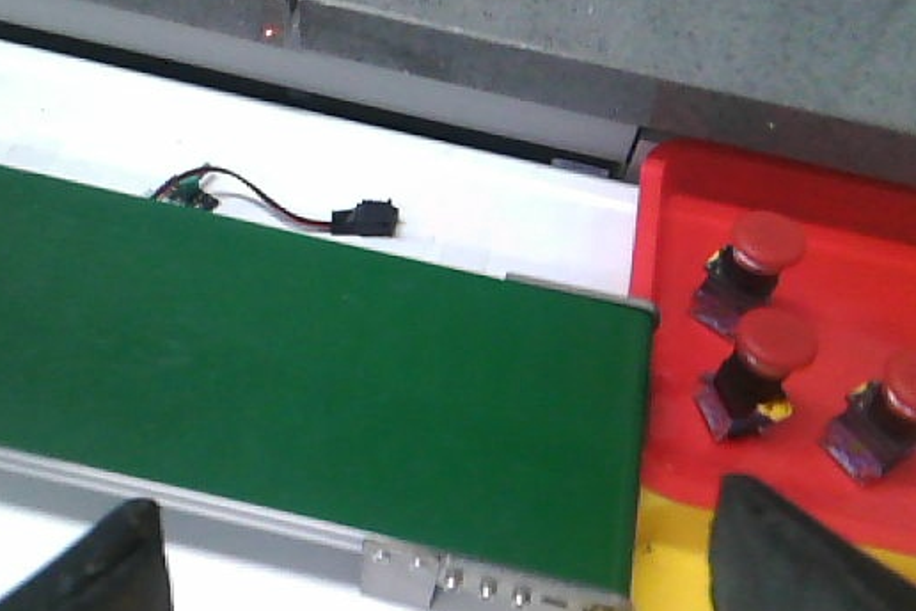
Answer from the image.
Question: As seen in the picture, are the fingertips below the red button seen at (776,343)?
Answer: yes

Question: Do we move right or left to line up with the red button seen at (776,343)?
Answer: right

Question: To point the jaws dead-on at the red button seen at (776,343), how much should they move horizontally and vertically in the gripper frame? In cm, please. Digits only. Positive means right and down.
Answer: (15.9, 8.8)

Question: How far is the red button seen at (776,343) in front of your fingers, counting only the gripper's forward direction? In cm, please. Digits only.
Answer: 28.8

